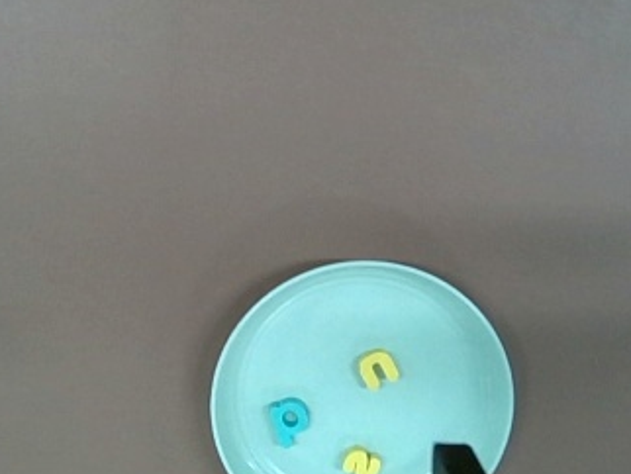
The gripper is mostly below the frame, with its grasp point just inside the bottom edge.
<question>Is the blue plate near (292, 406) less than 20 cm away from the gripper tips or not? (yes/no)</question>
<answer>no</answer>
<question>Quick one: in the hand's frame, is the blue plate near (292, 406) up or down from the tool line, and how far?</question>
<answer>down: 12.9 cm</answer>
